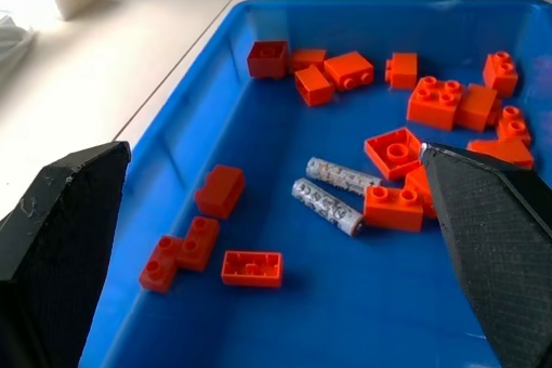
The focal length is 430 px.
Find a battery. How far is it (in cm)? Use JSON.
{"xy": [327, 206], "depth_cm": 24.6}
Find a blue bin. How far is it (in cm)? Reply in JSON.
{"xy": [370, 306], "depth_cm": 20.6}
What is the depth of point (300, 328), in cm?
20.6
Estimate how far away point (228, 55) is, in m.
0.341
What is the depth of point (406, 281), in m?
0.210
